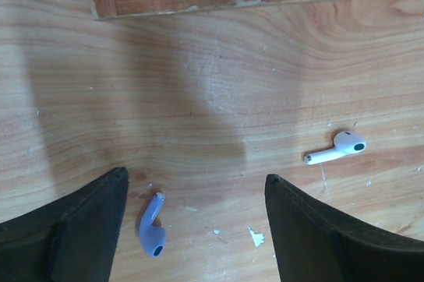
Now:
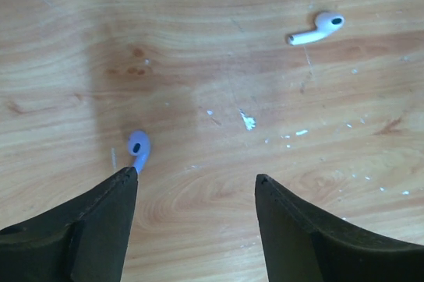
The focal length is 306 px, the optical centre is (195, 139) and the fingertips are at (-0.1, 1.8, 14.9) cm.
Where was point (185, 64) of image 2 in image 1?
[193, 186]
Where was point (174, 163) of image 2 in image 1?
out of view
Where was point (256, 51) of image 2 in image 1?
[270, 170]
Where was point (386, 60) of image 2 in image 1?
[400, 171]
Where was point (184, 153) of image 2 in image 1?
[185, 272]
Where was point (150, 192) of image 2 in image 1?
out of view
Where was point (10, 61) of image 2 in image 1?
out of view
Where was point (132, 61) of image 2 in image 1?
[133, 186]
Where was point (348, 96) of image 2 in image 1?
[360, 207]
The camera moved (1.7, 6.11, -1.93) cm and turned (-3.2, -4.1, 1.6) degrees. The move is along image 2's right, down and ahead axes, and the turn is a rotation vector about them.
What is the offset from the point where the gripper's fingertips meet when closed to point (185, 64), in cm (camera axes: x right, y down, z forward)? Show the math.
In image 1: (193, 186)
Lens distortion: small
Without the rotation = (193, 186) rotated by (3.2, 4.1, -1.6) degrees = (216, 168)
Disparity in y = 168 - 64 = 104 px
Pixels from centre = 168 - 139 = 29 px
Depth = (focal length * move down - pixels from centre * move ahead) / disparity = (306 * 6.11 - 29 * (-1.93)) / 104 = (1869.66 - (-55.97)) / 104 = 1925.63 / 104 = 18.5 cm
Right of the camera = (x - centre x) * depth / focal length = (185 - 195) * 18.5 / 306 = -0.6 cm
Down from the camera = (y - centre y) * depth / focal length = (64 - 139) * 18.5 / 306 = -4.5 cm
From the fingertips = (right, down, depth) - fingertips = (-0.6, -4.5, 18.5) - (-0.1, 1.8, 14.9) = (-0.5, -6.3, 3.6) cm
Between the fingers? no
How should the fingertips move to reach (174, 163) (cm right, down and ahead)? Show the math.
In image 1: out of view, so can't triangulate
Depth ≈ 20.9 cm
Right of the camera = (x - centre x) * depth / focal length = (174 - 195) * 20.9 / 306 = -1.4 cm
Down from the camera = (y - centre y) * depth / focal length = (163 - 139) * 20.9 / 306 = 1.6 cm
From the fingertips = (right, down, depth) - fingertips = (-1.4, 1.6, 20.9) - (-0.1, 1.8, 14.9) = (-1.3, -0.2, 6.0) cm
Between the fingers? no
